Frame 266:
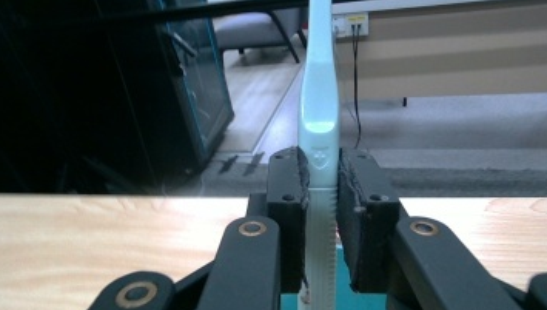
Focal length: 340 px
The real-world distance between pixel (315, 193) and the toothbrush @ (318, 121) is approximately 0.02m.
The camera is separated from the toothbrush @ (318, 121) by 0.09m.
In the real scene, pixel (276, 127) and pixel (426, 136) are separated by 0.83m, point to point.
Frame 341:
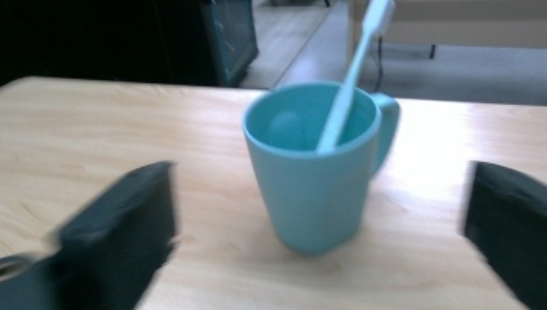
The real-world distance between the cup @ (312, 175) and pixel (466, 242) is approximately 0.14m.
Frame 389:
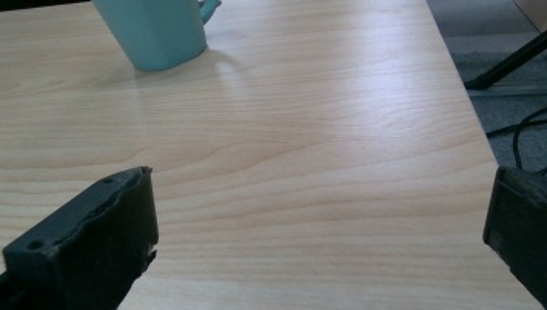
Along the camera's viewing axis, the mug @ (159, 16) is 0.27m out.
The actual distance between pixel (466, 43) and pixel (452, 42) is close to 0.06m.
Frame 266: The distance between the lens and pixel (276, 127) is 1.99m.
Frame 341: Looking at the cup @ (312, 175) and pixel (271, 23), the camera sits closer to the cup @ (312, 175).
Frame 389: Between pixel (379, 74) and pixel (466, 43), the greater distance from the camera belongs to pixel (466, 43).
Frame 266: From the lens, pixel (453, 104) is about 1.92m away.
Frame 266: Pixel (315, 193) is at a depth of 0.09m.
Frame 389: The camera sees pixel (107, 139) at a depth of 0.23m.
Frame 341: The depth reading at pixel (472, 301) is 0.20m.
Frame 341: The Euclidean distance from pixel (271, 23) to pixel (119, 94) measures 2.42m.
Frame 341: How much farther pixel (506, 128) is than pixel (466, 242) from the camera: 0.10m.
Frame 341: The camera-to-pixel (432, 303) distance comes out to 0.21m.
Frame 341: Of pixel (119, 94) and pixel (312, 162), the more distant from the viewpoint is pixel (119, 94).
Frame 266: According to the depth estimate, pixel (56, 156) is 1.37m from the camera.
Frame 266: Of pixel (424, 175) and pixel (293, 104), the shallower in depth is pixel (424, 175).
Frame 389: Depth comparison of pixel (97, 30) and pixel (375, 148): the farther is pixel (97, 30).
